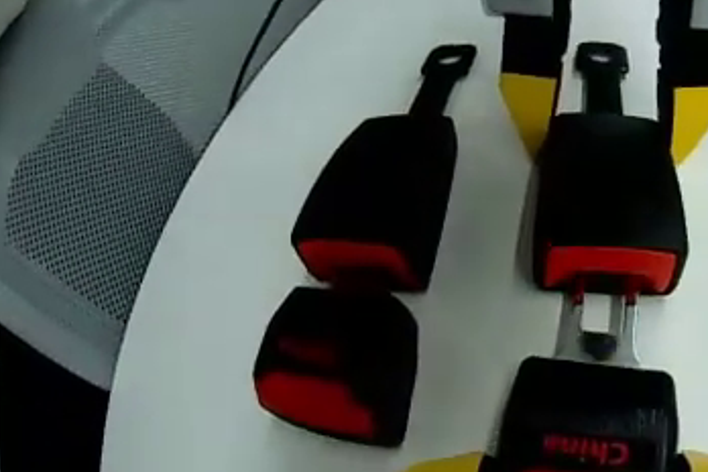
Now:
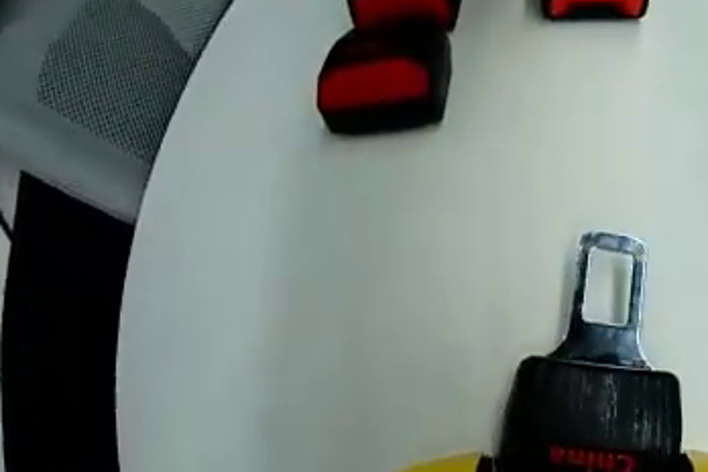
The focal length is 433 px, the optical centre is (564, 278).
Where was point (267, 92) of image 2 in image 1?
[224, 314]
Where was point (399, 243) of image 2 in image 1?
out of view
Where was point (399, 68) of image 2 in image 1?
[339, 395]
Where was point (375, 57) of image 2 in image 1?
[311, 372]
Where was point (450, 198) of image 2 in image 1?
out of view
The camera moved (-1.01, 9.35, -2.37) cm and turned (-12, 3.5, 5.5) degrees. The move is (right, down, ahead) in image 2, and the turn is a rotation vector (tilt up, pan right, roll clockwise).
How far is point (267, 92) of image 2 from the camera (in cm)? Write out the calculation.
Match in image 1: (224, 314)
Lens distortion: too large to triangulate
Depth by eye ≈ 16.4 cm
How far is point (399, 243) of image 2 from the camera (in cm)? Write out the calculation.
Match in image 1: out of view, so can't triangulate
Depth by eye ≈ 14.6 cm
